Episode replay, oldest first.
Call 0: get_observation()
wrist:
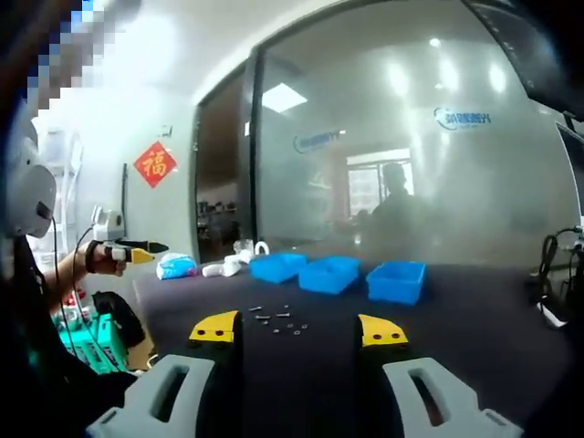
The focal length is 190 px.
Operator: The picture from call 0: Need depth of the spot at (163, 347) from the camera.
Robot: 19.3 cm
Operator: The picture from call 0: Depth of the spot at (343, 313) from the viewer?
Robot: 33.3 cm
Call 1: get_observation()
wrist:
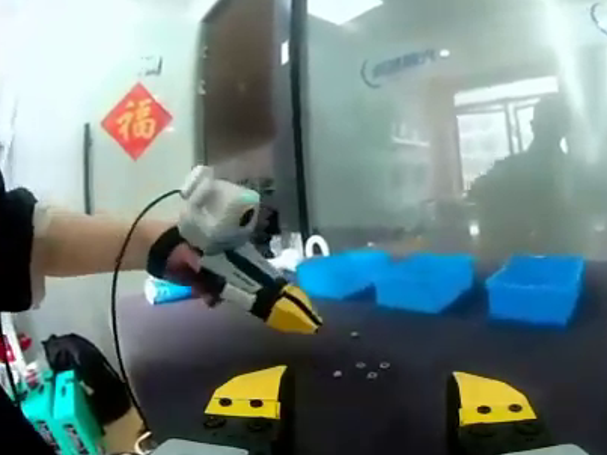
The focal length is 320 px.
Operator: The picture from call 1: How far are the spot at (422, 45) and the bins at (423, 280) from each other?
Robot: 61.1 cm
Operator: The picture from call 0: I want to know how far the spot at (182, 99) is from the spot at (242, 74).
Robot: 81.1 cm
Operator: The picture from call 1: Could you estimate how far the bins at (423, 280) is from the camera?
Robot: 40.9 cm
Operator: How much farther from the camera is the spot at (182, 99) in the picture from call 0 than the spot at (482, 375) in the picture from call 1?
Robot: 118.8 cm
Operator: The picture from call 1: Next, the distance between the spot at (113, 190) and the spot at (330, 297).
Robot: 156.7 cm
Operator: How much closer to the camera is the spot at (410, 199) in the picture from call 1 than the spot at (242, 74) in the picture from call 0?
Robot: 38.6 cm
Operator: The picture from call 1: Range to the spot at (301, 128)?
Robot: 109.4 cm
